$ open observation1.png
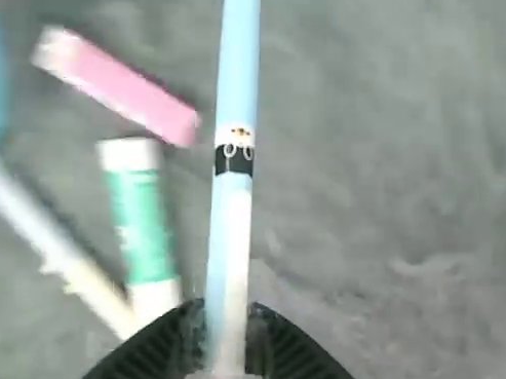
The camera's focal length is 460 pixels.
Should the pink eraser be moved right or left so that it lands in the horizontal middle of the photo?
right

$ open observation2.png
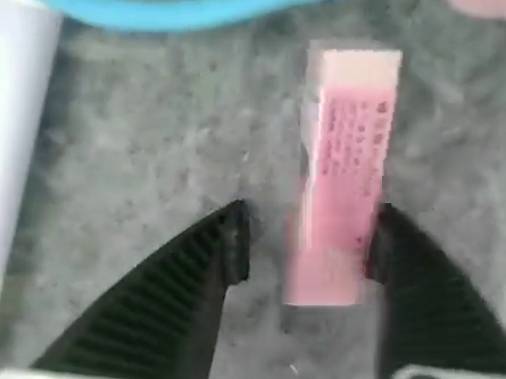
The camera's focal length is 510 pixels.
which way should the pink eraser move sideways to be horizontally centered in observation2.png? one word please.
left

